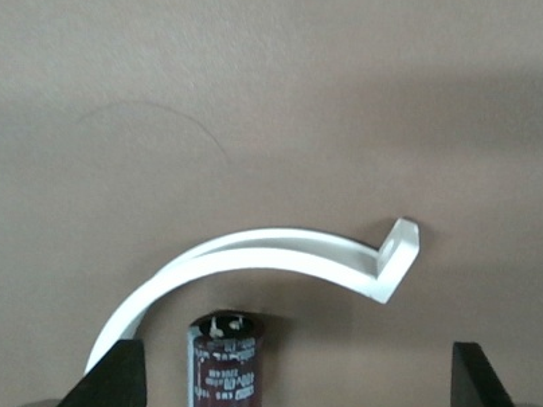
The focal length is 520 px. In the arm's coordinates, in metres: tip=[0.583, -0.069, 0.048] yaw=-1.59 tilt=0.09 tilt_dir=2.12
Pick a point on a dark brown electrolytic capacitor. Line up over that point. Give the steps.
Dark brown electrolytic capacitor: pixel (226, 379)
Spot straight below the gripper: (316, 304)
Gap right in the picture: about -0.033 m
Gap up in the picture: about -0.021 m
Picture right, in the arm's axes = (cos(yaw), sin(yaw)) = (cos(-1.59), sin(-1.59)) = (-0.019, -1.000)
Picture up, in the arm's axes = (-sin(yaw), cos(yaw)) = (1.000, -0.019)
Move = gap right * picture right + gap up * picture up = -0.033 * (-0.019, -1.000) + (-0.021) * (1.000, -0.019) = (-0.020, 0.033) m
Goal = tip + move = (0.583, -0.069) + (-0.020, 0.033) = (0.563, -0.036) m
Length of the move = sqrt((-0.020)^2 + 0.033^2) = 0.039 m
Lined up before moving (within 0.02 m)? 0.039 >= 0.02, so no
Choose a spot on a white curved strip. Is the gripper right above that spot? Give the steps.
White curved strip: pixel (286, 247)
Spot straight below the gripper: (316, 304)
Gap right in the picture: about -0.008 m
Gap up in the picture: about 0.030 m
Picture right, in the arm's axes = (cos(yaw), sin(yaw)) = (cos(-1.59), sin(-1.59)) = (-0.019, -1.000)
Picture up, in the arm's axes = (-sin(yaw), cos(yaw)) = (1.000, -0.019)
Move = gap right * picture right + gap up * picture up = -0.008 * (-0.019, -1.000) + 0.030 * (1.000, -0.019) = (0.030, 0.007) m
Goal = tip + move = (0.583, -0.069) + (0.030, 0.007) = (0.613, -0.062) m
Length of the move = sqrt(0.030^2 + 0.007^2) = 0.031 m
Lined up (within 0.02 m)? 0.031 >= 0.02, so no
